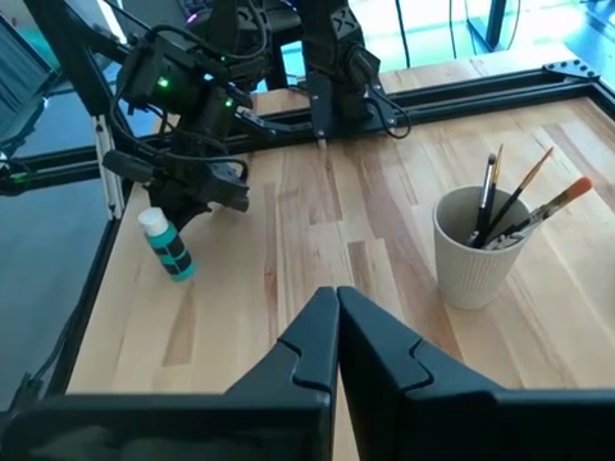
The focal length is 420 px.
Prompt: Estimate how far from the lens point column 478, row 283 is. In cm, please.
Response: Point column 478, row 283 sits 38.5 centimetres from the camera.

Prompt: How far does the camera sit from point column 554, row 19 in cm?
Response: The camera is separated from point column 554, row 19 by 266.1 centimetres.

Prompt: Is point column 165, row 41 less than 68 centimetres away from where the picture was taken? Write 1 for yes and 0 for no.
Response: 1

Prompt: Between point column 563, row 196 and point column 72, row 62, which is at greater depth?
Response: From the camera's viewpoint, the farther of point column 563, row 196 and point column 72, row 62 is point column 72, row 62.

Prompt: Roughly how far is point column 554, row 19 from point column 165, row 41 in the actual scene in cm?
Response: Measured in 3D, the distance from point column 554, row 19 to point column 165, row 41 is 307.2 centimetres.

